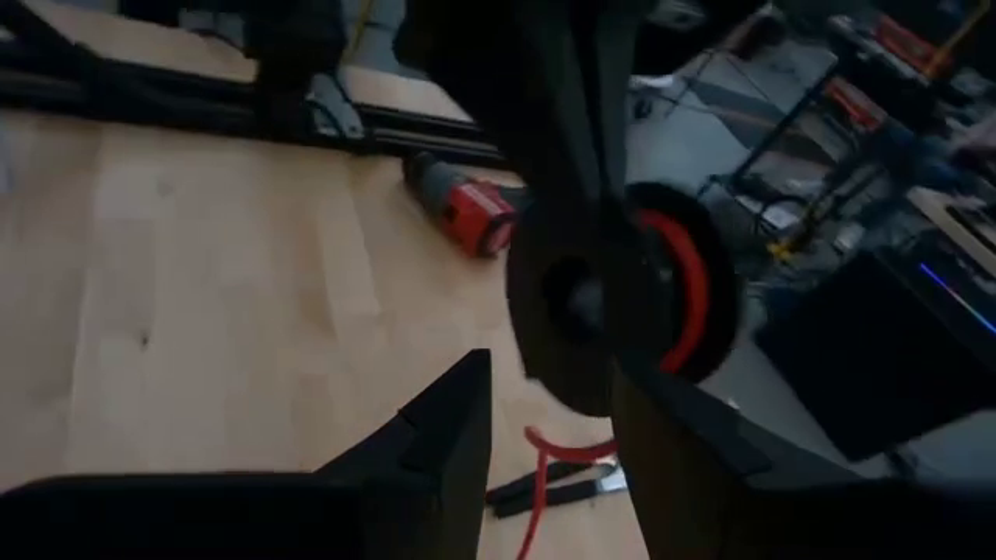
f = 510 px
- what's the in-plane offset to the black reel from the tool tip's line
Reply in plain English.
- Translate 0.004 metres to the right and 0.003 metres up.
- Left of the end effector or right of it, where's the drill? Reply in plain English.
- Left, I think.
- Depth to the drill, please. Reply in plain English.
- Somewhere near 0.525 metres.
